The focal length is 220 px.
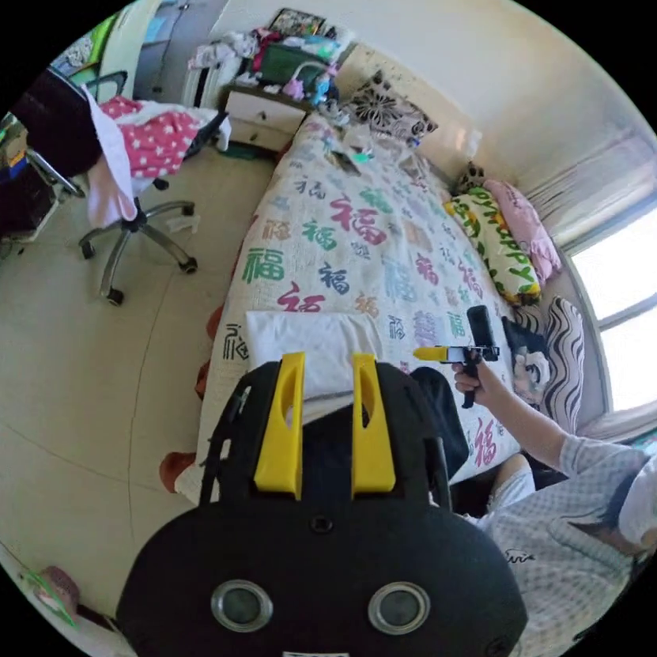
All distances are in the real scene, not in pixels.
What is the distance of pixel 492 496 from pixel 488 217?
71.88 inches

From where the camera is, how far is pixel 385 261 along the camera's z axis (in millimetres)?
717

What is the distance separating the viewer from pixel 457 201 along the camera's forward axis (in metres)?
1.439

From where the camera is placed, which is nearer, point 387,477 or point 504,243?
point 387,477

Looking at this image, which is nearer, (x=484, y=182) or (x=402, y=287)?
(x=402, y=287)

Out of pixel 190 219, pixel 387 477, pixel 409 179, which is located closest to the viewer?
pixel 387 477

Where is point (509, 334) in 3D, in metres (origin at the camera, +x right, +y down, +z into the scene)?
(1.088, 0.008, 1.072)

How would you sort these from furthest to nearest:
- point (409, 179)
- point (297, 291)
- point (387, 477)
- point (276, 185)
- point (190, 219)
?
point (409, 179) → point (190, 219) → point (276, 185) → point (297, 291) → point (387, 477)

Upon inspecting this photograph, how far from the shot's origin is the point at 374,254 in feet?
2.329

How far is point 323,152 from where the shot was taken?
873 mm

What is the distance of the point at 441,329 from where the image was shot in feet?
2.434

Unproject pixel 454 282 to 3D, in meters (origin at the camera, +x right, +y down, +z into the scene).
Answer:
(0.578, -0.221, 0.923)

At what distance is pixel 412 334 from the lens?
0.653 metres

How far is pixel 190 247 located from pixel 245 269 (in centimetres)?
70.8

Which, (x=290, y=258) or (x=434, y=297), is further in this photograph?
(x=434, y=297)

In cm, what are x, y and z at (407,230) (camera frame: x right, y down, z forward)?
(34.6, -43.8, 89.9)

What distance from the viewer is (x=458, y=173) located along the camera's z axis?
164.7 centimetres

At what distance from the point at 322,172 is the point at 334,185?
0.273ft

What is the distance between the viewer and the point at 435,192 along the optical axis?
1.367 m

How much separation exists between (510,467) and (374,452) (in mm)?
1237

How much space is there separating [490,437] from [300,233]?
101.8 cm

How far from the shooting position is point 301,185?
707 mm

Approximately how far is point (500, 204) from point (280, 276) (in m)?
1.928
